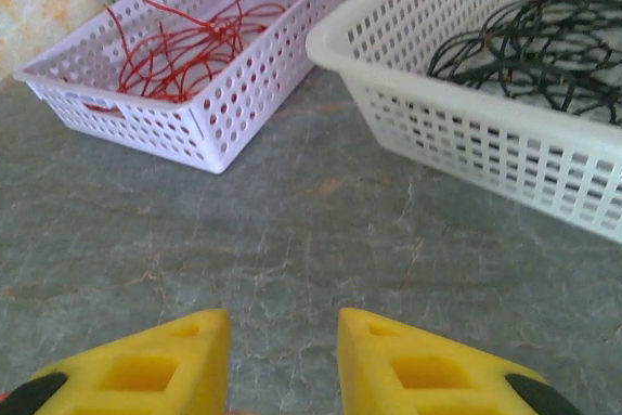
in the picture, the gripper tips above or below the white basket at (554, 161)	Below.
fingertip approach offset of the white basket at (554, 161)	0.127m.
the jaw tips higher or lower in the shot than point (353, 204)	Lower.
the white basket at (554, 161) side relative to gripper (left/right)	Right.
